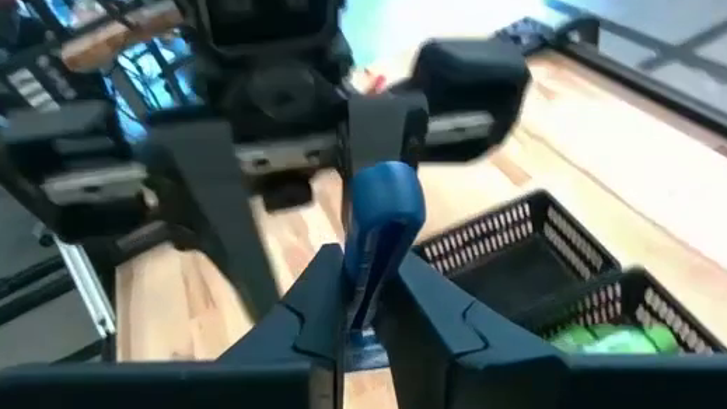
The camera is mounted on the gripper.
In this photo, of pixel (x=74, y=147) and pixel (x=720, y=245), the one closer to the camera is pixel (x=74, y=147).
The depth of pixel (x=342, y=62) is 166 mm.
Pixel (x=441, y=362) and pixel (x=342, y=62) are 127 mm apart.
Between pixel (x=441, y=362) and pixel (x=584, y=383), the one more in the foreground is pixel (x=584, y=383).
